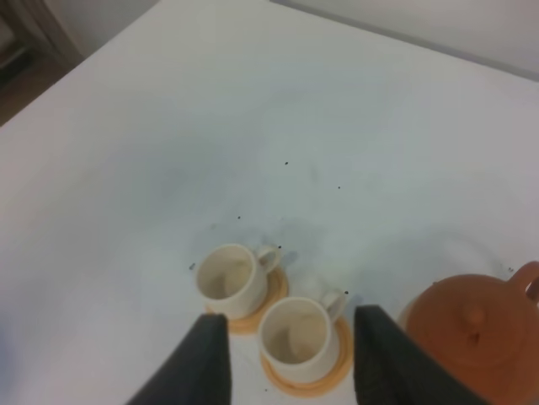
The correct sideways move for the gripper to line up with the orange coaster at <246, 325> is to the left.
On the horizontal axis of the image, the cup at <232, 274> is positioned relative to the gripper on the left.
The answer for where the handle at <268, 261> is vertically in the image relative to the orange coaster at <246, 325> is up.
